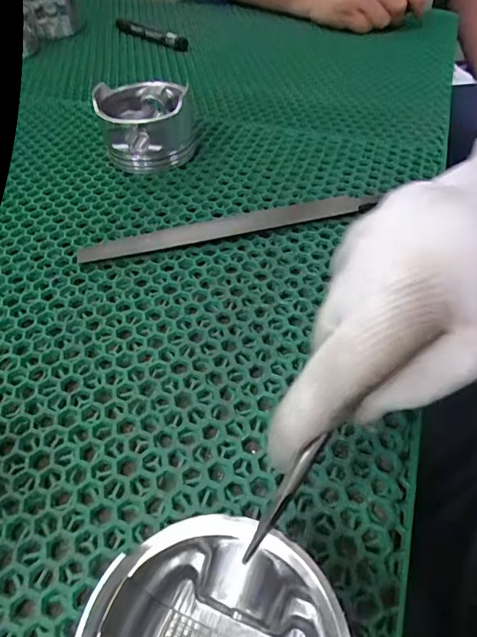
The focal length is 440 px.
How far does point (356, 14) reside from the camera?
21.78 inches

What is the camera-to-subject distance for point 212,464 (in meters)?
0.210

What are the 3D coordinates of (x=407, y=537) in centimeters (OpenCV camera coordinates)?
(7.2, 9.4, 18.9)

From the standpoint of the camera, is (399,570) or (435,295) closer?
(435,295)

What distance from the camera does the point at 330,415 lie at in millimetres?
155

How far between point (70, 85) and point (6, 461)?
446 millimetres

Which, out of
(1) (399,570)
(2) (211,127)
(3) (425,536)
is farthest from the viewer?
(2) (211,127)

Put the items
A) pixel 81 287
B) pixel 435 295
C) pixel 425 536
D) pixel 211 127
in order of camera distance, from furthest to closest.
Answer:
pixel 211 127, pixel 425 536, pixel 81 287, pixel 435 295

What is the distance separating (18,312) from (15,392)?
6.1 cm

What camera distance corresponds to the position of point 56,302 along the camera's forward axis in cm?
28.2

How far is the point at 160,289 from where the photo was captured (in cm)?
28.5

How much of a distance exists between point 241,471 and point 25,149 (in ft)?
1.191

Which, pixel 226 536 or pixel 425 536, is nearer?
pixel 226 536

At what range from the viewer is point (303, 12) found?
1.979ft

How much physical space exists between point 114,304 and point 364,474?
175 mm

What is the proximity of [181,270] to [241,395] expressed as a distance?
0.337 ft

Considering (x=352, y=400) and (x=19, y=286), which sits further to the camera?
(x=19, y=286)

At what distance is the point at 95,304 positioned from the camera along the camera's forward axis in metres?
0.278

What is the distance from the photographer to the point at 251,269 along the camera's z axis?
295mm

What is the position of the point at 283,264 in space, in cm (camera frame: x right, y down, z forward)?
(3.0, -3.6, 29.7)

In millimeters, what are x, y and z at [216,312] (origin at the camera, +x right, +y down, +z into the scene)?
(-13, -3, 273)

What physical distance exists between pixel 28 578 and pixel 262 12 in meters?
0.718

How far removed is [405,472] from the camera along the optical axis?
0.207 m
